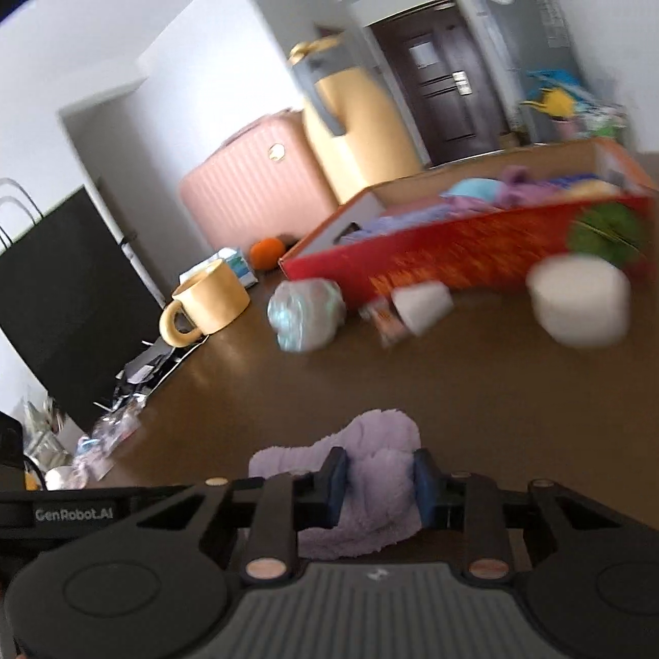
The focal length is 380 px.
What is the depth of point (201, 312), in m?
0.482
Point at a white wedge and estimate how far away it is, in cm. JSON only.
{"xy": [422, 305], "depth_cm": 29.1}
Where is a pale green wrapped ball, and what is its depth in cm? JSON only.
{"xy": [305, 317], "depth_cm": 30.4}
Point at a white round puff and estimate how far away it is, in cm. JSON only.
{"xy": [577, 301], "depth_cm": 20.0}
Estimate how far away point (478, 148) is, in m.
4.022
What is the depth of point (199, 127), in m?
2.564
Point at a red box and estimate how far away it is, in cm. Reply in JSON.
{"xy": [480, 245], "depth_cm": 26.3}
